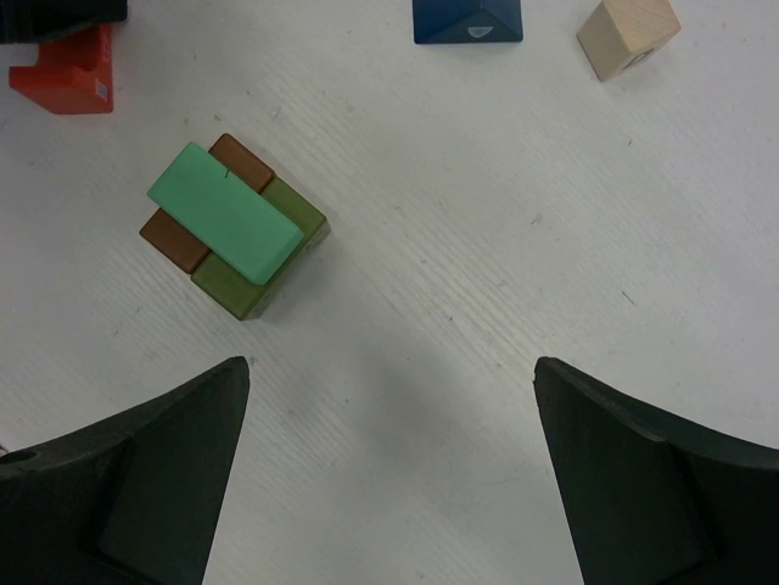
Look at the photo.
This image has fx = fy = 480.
1. remaining fingertip advance to the brown block seen at [163, 232]? Report lengths in cm.
7.3 centimetres.
2. how far sideways is the green block seen at [225, 213] from the tool tip
Report lengths in cm.
Left: 7.0 centimetres.
3. Looking down the gripper's axis, how far ahead of the tips is the green block seen at [225, 213]? Report lengths in cm.
7.0 centimetres.
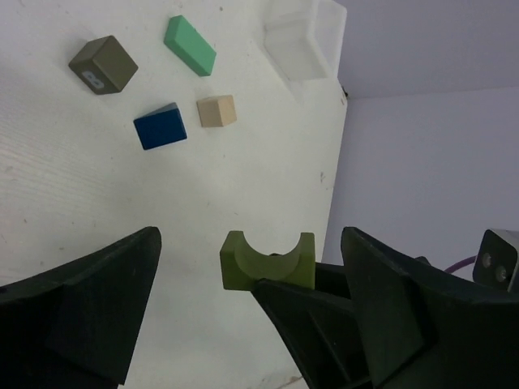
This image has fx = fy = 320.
4. remaining fingertip advance to the blue block? Report lengths in cm.
15.7 centimetres.
5. how far sideways is the green bar seen at [182, 40] from the tool tip
Report lengths in cm.
Left: 6.9 centimetres.
6. Looking down the gripper's axis, how far ahead of the tips is the dark olive-grey cube seen at [103, 64]? Report lengths in cm.
13.7 centimetres.
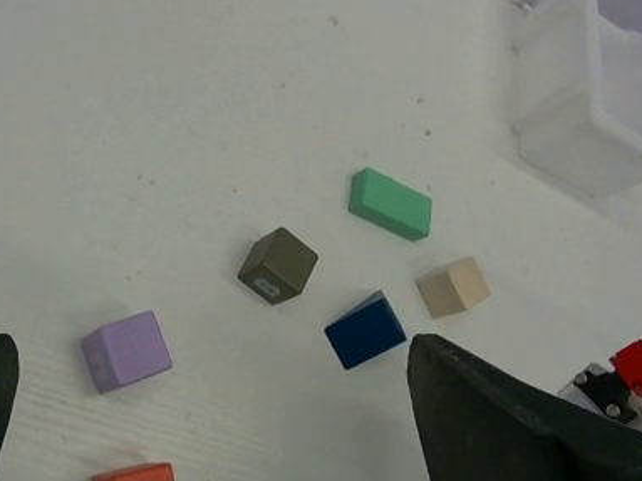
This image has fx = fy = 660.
7. remaining fingertip advance to the purple cube? Report lengths in cm.
9.4 centimetres.
8. how far sideways is the blue block seen at [371, 331] from the tool tip
Report lengths in cm.
Right: 8.7 centimetres.
9. Looking down the gripper's axis, how far ahead of the tips is the brown block seen at [456, 285]? Report lengths in cm.
19.3 centimetres.
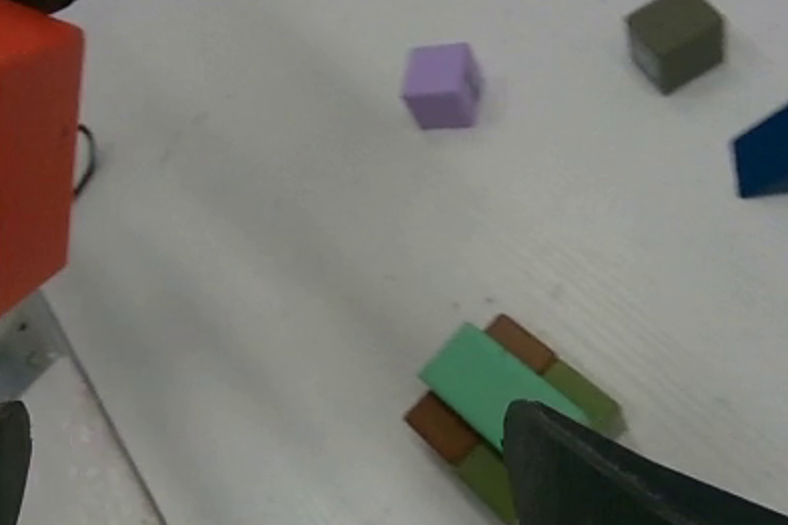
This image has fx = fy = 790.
10. remaining fingertip advance to the brown block seen at [514, 339]? Report lengths in cm.
10.8 centimetres.
11. how far sideways is the green block seen at [478, 379] from the tool tip
Report lengths in cm.
Right: 7.7 centimetres.
12. Looking down the gripper's axis, how far ahead of the tips is the olive cube seen at [678, 29]? Report lengths in cm.
22.3 centimetres.
